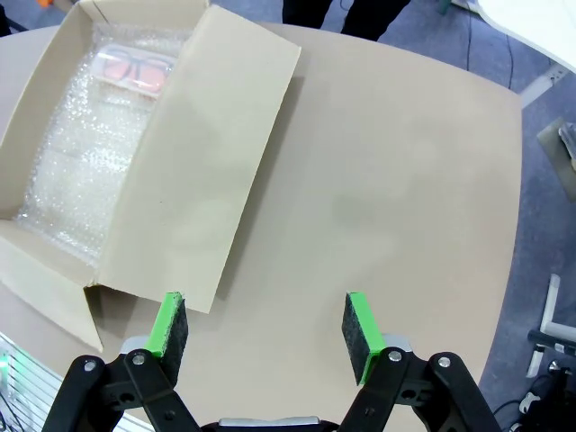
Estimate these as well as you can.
Range to pixel <469, 113> (inches)?
15.2 in

Pixel <274, 130> is how far from the camera (inches)?
15.7 in

Please compute the straight-line distance between pixel <496, 225> and pixel <274, 130>. Use inches.
12.4 in

What's the camera depth reading for pixel <232, 270> (inches)?
15.0 in

How far away from the viewer does pixel <496, 225> sit (inches)?
14.4 in

I need the actual distance from pixel <82, 91> to pixel <362, 213>, not the on-screen one. Use inches.
18.2 in

